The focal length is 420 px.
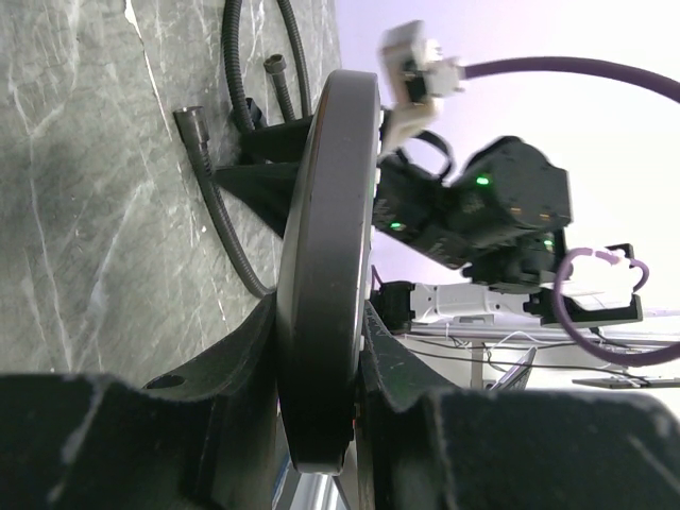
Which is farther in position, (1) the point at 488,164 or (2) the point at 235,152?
(2) the point at 235,152

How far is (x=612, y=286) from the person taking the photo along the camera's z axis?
1.425 feet

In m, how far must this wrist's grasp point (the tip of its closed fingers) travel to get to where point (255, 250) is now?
0.310

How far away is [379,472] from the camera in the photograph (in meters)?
0.061

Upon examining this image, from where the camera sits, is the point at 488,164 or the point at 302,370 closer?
the point at 302,370

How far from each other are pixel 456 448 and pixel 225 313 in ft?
1.229

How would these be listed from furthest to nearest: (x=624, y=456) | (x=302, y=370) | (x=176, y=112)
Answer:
(x=176, y=112) > (x=302, y=370) > (x=624, y=456)

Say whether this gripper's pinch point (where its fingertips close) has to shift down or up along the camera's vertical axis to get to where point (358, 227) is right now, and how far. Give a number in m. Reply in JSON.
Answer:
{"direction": "up", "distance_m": 0.024}

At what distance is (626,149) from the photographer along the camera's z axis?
813 mm

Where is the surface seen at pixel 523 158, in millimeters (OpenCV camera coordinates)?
(115, -62, 258)

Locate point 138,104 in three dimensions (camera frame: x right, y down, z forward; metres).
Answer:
(-0.137, -0.105, 0.282)

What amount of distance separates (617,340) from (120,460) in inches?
45.39

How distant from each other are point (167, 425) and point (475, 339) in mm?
1073

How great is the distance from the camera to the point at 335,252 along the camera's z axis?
8.6 centimetres

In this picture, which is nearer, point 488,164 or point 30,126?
point 30,126

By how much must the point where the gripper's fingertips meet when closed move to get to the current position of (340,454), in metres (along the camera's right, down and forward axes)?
(0.006, 0.029, -0.052)

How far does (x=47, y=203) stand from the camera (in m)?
0.217

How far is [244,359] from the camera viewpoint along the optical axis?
89 mm

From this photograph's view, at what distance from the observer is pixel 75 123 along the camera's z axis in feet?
0.768

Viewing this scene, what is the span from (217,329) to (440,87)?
0.269 metres

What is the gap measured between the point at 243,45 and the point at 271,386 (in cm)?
41.9

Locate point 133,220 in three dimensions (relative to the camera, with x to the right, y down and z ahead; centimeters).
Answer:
(-13.7, -2.5, 27.6)

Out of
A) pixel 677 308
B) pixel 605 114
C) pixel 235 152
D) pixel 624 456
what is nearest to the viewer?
pixel 624 456

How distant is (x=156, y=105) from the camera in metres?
0.300

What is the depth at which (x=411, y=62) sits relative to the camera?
240mm

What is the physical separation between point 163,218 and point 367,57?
26.83 inches

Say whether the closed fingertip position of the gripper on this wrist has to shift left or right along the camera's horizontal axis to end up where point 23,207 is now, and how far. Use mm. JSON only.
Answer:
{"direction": "left", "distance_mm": 151}
